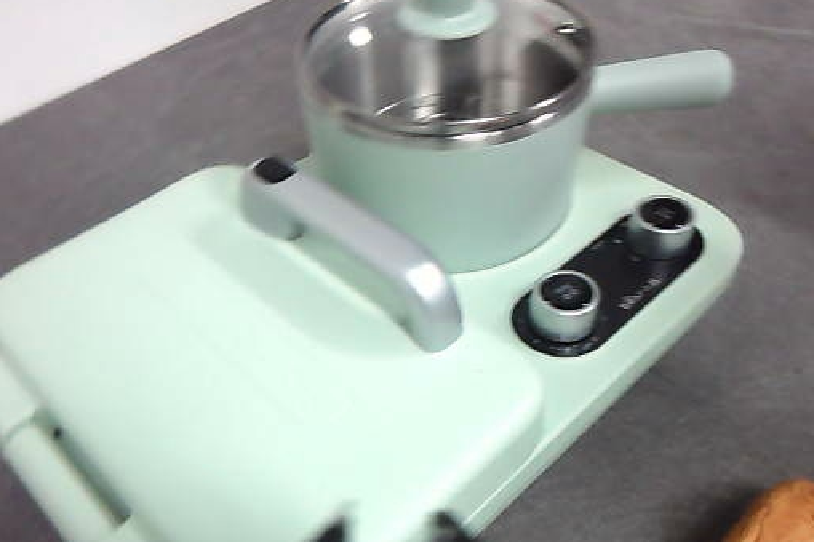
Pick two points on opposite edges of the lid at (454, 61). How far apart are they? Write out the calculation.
True span ~ 15.2 cm
Edge pixels: (299, 61), (592, 61)
Span in the image = 592 - 299 = 293 px
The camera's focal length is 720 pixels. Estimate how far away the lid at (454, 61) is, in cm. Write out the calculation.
Depth = focal length * true span / span in the image = 720 * 15.2 / 293 = 37.4 cm
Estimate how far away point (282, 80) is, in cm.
65.8
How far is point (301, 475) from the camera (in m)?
0.293
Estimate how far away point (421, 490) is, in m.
0.289
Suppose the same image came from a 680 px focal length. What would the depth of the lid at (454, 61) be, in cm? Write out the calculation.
Depth = focal length * true span / span in the image = 680 * 15.2 / 293 = 35.3 cm
